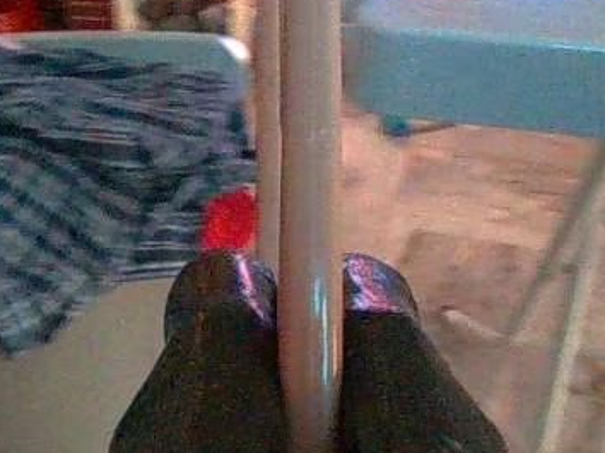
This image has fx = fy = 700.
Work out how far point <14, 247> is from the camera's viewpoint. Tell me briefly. Relative to the camera, point <14, 247> sits at a depth of 37.5 centimetres.
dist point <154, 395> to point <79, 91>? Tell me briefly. distance from point <154, 395> to point <79, 91> is roughly 46.9 centimetres
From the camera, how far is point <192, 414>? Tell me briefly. Point <192, 414> appears at a camera distance of 6.0 centimetres.
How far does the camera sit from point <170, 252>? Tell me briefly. The distance from the camera to point <170, 252> is 45.6 centimetres.
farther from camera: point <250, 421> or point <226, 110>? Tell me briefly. Checking point <250, 421> against point <226, 110>, the farther from the camera turns out to be point <226, 110>.
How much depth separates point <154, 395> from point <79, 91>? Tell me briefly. The additional distance from the camera to point <79, 91>, beyond point <154, 395>, is 42.9 centimetres.
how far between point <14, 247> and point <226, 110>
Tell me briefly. A string stretched from point <14, 247> to point <226, 110> would measure 22.0 centimetres.
